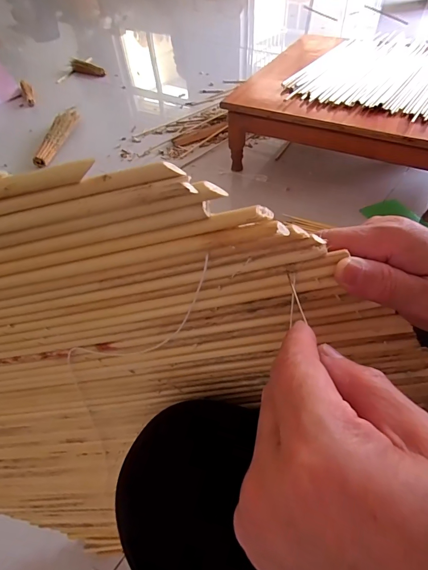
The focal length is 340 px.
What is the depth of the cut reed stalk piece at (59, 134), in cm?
136.8
